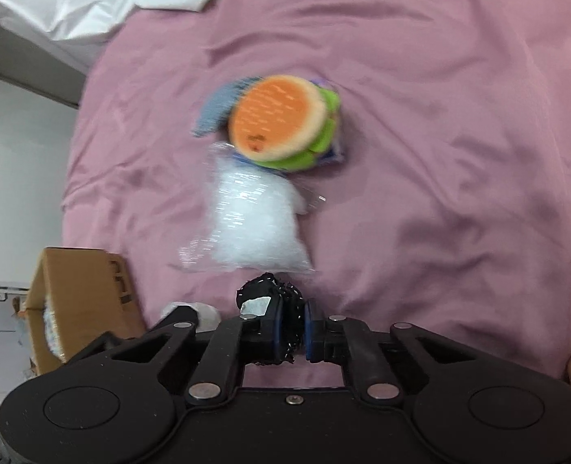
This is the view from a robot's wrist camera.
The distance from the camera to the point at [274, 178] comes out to 161 mm.
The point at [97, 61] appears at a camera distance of 430 mm.
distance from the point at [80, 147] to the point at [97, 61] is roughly 198 mm
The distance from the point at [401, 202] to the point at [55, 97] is 1626 mm.
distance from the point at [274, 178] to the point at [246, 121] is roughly 34 mm
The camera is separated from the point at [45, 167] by 1034 mm.
